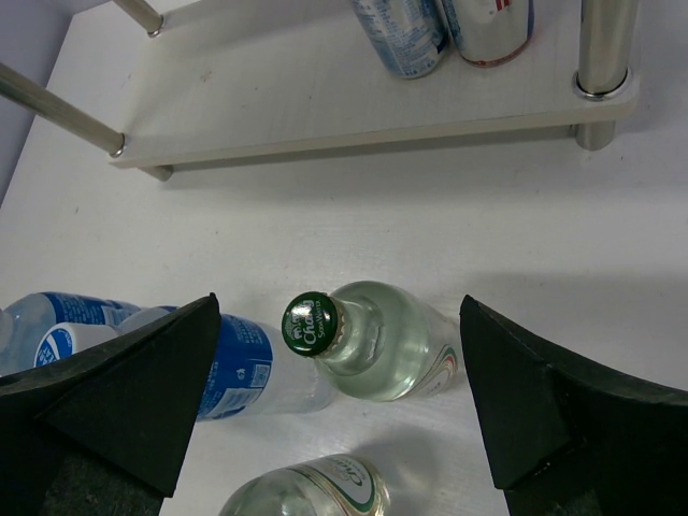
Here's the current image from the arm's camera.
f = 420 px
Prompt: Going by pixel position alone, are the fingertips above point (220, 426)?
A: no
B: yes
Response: B: yes

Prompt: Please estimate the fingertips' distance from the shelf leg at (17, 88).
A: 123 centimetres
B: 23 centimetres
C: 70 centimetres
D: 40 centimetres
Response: D: 40 centimetres

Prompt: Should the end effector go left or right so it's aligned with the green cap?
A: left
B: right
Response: A: left

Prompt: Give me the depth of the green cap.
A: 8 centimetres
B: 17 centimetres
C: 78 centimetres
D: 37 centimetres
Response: B: 17 centimetres

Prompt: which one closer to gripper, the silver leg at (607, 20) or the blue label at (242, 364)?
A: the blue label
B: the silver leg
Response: A: the blue label

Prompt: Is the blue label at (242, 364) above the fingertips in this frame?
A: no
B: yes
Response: A: no

